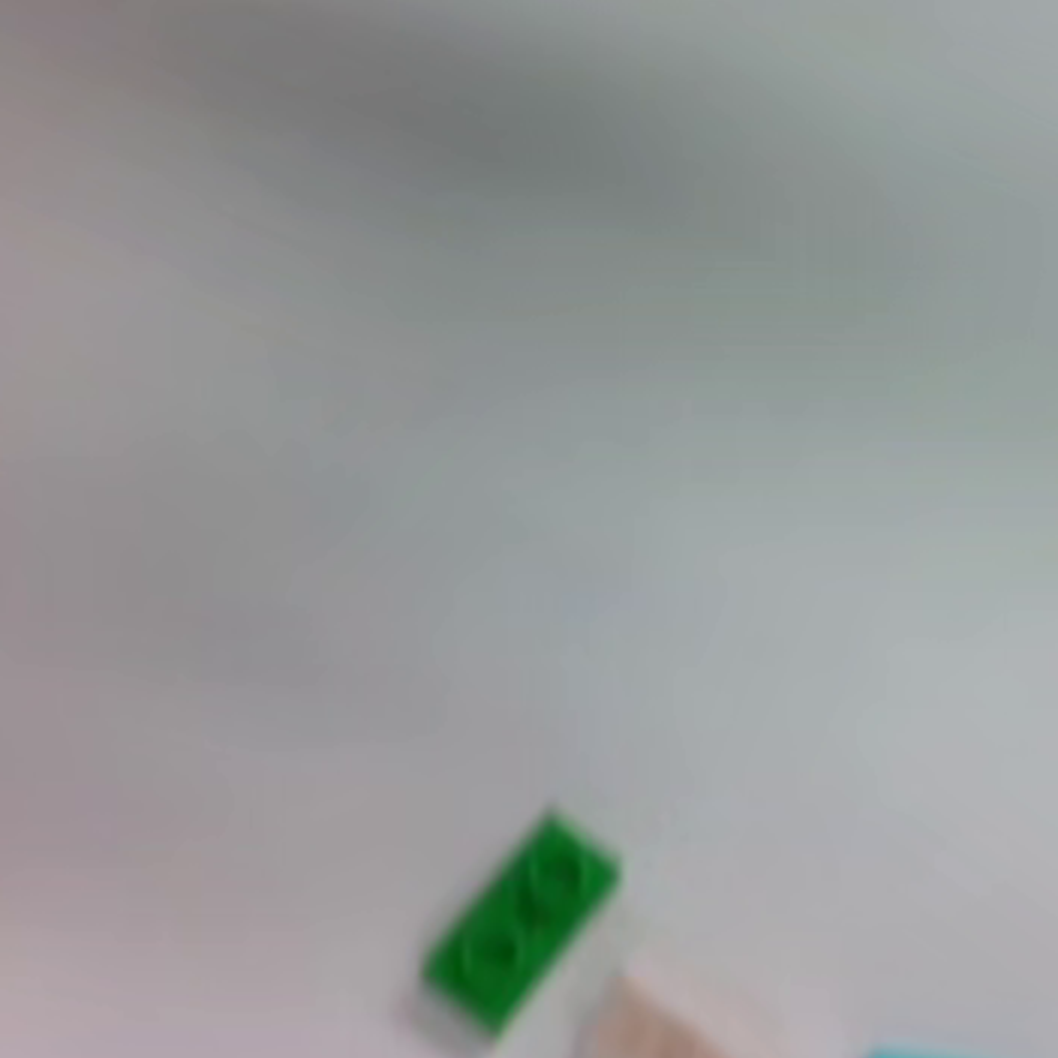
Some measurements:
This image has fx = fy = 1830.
The estimate for the length of the green block is 3 cm.
Seen from the camera, the green block lies at a depth of 28 cm.
